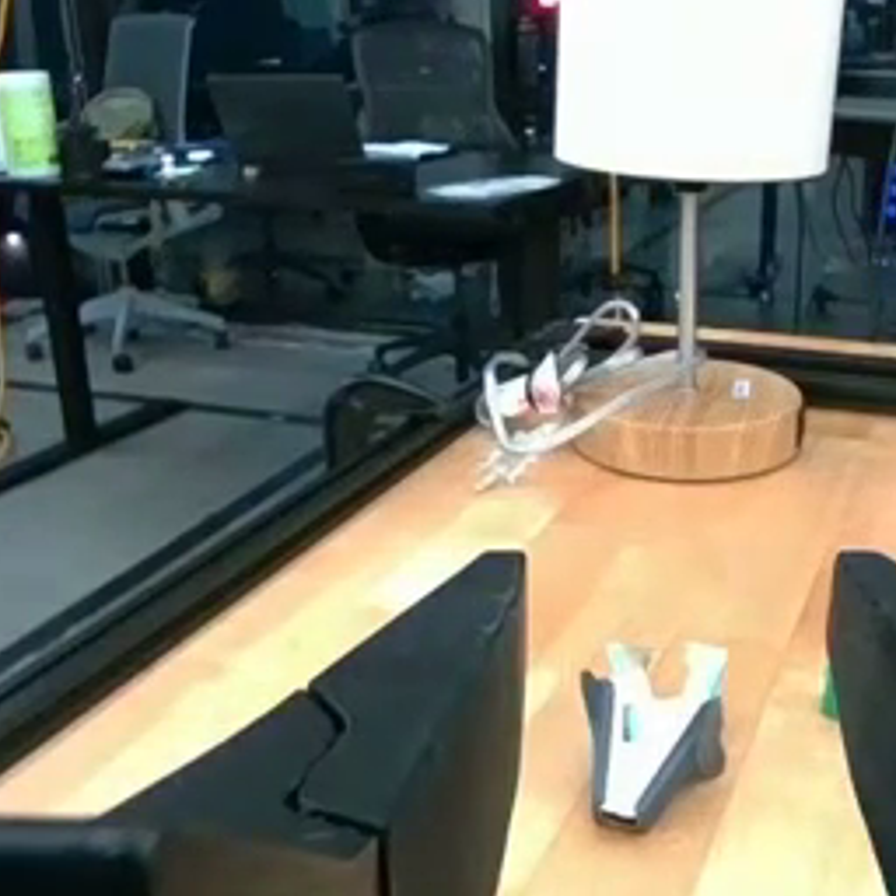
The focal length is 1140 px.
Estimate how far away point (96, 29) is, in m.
3.706
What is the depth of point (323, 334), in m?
3.979
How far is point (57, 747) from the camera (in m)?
0.409
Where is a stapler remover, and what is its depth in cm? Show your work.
Pixel: (652, 733)
Edge pixels: (589, 736), (722, 736)
Size in pixels = 722 − 589 = 133 px
Real size ≈ 4.7 cm
Depth = focal length × real size ÷ size in pixels = 1140 × 4.7 ÷ 133 = 40.3 cm
